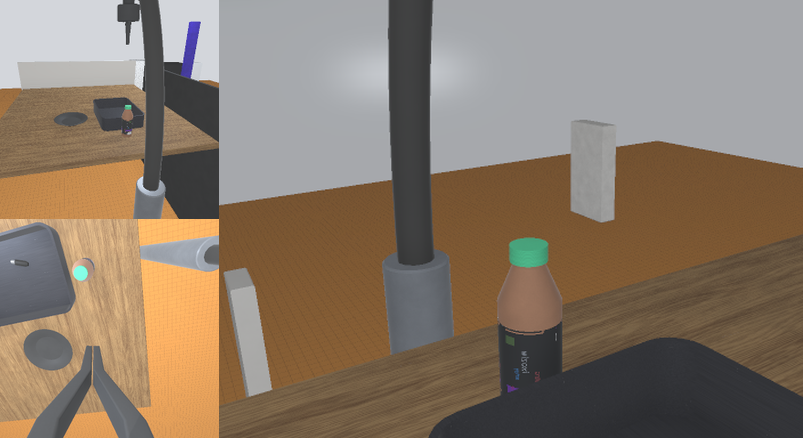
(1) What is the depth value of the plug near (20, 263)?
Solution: 43.8 cm
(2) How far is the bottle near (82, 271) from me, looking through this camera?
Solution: 33.6 cm
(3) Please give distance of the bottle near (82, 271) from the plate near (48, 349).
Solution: 37.2 cm
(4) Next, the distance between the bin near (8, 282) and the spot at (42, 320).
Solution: 15.8 cm
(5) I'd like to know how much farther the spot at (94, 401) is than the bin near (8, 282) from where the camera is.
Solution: 25.4 cm
